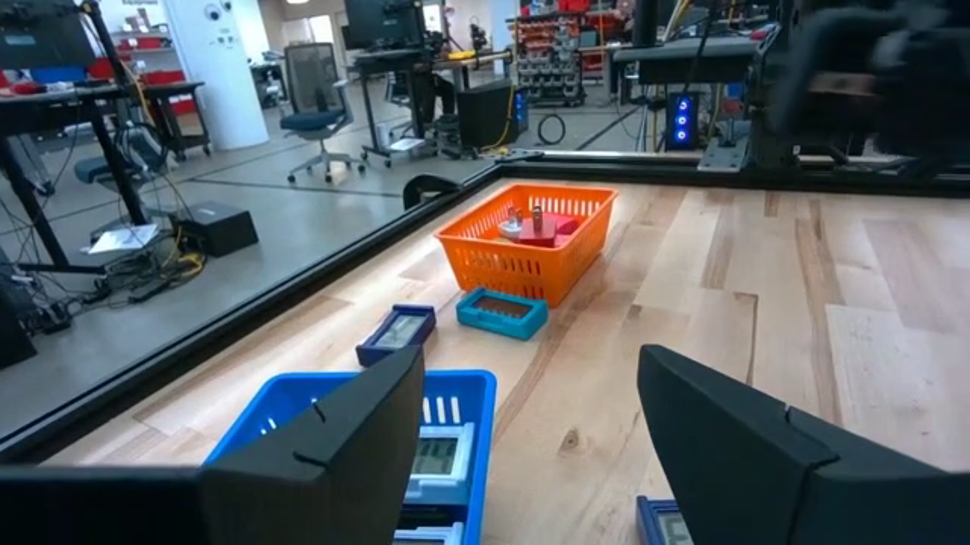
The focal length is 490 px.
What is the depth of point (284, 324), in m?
0.408
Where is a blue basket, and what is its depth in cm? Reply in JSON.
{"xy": [291, 391], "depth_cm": 24.1}
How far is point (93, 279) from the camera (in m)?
2.754
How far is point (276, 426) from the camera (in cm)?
23.5
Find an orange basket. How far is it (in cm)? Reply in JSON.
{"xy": [517, 270], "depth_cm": 38.2}
